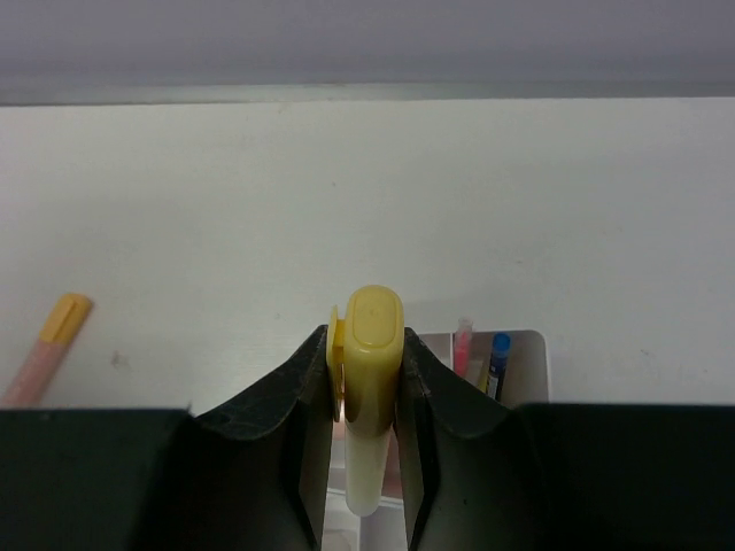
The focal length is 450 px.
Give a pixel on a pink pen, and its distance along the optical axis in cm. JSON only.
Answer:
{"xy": [463, 342], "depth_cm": 25.6}

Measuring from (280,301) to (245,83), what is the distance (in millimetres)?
240

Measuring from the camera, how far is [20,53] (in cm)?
43.8

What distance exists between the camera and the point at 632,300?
1.226 feet

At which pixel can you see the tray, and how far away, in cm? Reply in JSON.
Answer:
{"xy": [530, 343], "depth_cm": 24.7}

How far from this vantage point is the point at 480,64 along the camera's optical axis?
43.7cm

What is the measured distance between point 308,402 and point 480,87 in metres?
0.44

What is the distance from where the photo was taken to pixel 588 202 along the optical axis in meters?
0.40

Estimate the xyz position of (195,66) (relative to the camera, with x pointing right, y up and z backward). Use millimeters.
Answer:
(-168, 208, -450)

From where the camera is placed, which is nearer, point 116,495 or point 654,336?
point 116,495

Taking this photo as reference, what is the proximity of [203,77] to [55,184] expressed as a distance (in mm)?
180

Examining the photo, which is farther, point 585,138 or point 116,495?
point 585,138

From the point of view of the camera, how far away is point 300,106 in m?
0.45

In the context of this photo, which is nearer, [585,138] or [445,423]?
[445,423]

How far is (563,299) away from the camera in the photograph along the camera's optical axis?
37.7cm

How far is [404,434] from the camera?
11.7cm

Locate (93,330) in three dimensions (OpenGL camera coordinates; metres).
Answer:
(-0.236, -0.049, -0.393)

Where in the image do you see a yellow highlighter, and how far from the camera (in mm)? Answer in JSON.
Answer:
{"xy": [371, 343], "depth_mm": 107}

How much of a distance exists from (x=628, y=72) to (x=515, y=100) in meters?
0.12

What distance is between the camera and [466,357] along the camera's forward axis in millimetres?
261
